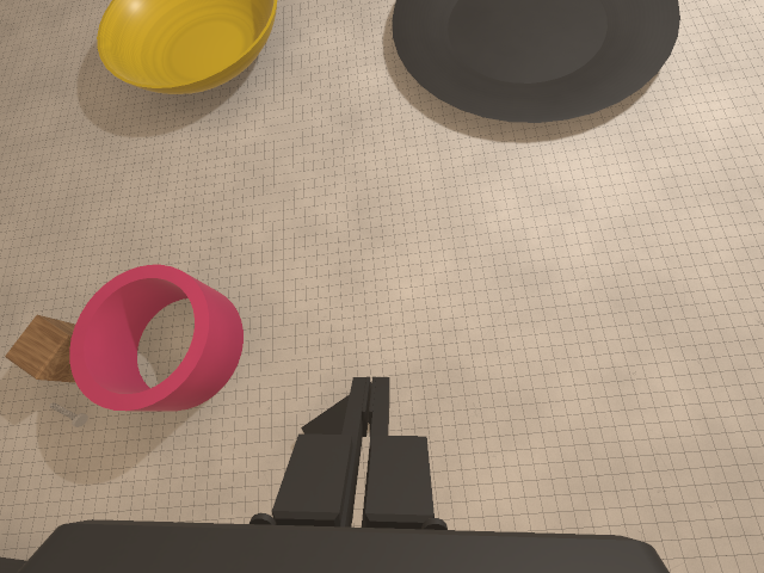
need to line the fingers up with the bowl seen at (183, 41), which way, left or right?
Left
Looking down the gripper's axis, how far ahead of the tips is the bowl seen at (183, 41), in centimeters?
~33.0 cm
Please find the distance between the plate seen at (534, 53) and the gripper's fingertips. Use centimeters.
~34.1 cm
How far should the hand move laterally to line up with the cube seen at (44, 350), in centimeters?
Left by 23.6 cm
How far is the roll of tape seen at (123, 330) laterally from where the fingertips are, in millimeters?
Left by 192 mm
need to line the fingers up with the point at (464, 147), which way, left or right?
Right
